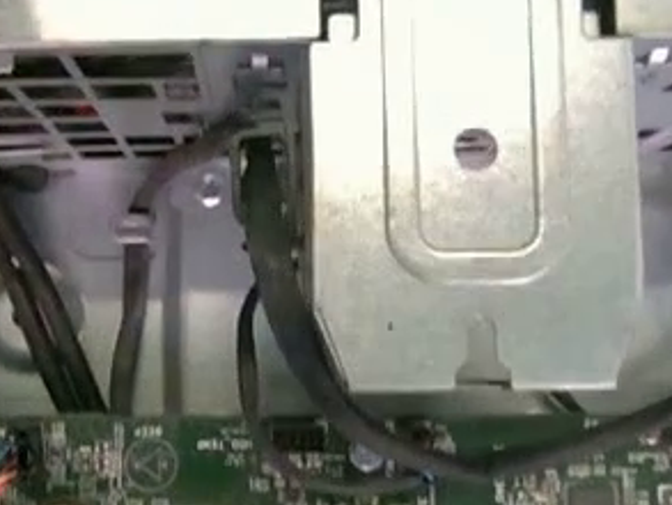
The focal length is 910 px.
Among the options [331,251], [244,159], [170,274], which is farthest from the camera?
[170,274]

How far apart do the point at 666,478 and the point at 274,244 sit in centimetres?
12.5

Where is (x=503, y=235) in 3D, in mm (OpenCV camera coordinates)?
(24, -2, 137)

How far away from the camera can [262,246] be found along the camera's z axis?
0.147 m

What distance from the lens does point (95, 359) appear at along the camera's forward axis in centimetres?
22.6

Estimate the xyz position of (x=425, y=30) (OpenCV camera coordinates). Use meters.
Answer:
(0.013, -0.033, 0.140)

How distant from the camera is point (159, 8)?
139 millimetres

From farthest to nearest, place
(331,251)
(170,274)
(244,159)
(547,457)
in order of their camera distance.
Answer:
(170,274), (547,457), (244,159), (331,251)

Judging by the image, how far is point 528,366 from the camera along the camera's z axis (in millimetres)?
136

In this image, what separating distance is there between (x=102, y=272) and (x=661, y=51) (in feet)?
0.461

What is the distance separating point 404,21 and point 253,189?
36 mm

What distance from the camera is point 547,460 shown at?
20.8 centimetres

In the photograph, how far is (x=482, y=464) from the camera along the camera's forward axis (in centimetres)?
19.9

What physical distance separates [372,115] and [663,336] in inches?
5.12

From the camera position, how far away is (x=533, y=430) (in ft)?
0.709

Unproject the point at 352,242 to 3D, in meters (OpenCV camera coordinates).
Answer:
(0.002, -0.001, 0.135)

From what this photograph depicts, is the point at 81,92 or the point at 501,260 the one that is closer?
the point at 501,260

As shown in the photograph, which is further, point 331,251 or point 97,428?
point 97,428

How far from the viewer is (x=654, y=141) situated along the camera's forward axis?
8.60 inches

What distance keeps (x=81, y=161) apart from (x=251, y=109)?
0.225 feet

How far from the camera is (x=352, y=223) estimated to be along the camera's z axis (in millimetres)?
136

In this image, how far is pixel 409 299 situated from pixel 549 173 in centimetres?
2.8

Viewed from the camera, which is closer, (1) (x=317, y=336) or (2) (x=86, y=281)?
(1) (x=317, y=336)
